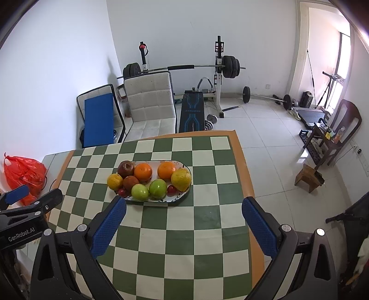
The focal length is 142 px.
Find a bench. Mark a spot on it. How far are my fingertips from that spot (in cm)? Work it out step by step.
Where the fingertips would meet: pixel (184, 195), depth: about 12.9 cm
Bench: pixel (192, 110), depth: about 174.3 cm
Ahead = object depth - fingertip depth = 174.3 - 12.9 = 161.4 cm
Right of the fingertips: about 12.2 cm
Down from the fingertips: about -61.4 cm
Total distance = sqrt(ahead^2 + right^2 + down^2) = sqrt(161.4^2 + 12.2^2 + (-61.4)^2) = 173.1 cm
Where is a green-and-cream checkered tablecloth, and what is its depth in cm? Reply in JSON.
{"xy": [203, 219], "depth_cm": 39.5}
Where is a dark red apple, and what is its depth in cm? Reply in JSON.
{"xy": [126, 168], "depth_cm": 45.6}
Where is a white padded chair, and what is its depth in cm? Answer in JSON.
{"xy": [150, 104], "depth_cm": 115.4}
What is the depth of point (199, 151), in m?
0.569
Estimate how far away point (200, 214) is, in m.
0.406
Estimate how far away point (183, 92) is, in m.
2.202
